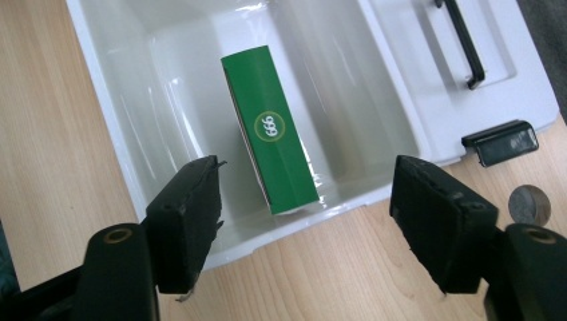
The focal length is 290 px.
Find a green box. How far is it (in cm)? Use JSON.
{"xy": [258, 98], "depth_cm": 15.7}
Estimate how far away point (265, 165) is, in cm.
15.3
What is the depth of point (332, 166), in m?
0.302
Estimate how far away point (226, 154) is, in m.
0.296
